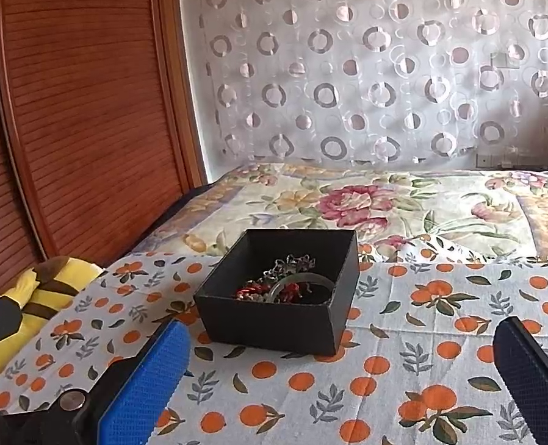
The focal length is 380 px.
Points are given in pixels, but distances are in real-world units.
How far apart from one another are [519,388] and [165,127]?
147.1 centimetres

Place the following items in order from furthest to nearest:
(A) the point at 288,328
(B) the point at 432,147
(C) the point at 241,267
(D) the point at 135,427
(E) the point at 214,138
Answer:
(E) the point at 214,138 → (B) the point at 432,147 → (C) the point at 241,267 → (A) the point at 288,328 → (D) the point at 135,427

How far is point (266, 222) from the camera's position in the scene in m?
1.203

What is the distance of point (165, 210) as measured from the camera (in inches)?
55.88

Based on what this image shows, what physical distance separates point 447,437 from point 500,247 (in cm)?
77.9

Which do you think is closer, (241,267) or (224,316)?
(224,316)

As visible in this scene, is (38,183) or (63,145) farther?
(63,145)

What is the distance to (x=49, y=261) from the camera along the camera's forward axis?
64.9 cm

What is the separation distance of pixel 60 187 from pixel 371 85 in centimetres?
168.8

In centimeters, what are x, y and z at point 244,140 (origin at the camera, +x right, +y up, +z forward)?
(-20.1, 53.0, 241.2)

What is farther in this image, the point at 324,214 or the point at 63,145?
the point at 324,214

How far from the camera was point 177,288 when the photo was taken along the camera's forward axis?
0.456 m

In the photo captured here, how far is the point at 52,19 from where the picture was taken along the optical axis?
832 millimetres

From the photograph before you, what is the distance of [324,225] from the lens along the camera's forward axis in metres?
1.138

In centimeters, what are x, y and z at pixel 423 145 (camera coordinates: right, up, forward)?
(85.2, 44.7, 201.9)

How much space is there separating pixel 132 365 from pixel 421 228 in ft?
3.379

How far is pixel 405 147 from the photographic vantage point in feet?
6.776

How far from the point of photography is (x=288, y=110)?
2.223 meters

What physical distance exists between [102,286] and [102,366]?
170 mm

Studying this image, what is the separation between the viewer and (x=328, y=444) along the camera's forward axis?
0.752 ft

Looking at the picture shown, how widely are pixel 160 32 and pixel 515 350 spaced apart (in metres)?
1.511

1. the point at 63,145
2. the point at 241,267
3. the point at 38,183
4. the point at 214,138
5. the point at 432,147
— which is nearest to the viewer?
the point at 241,267

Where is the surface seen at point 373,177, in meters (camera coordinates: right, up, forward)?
(0.384, 0.177, 1.414)
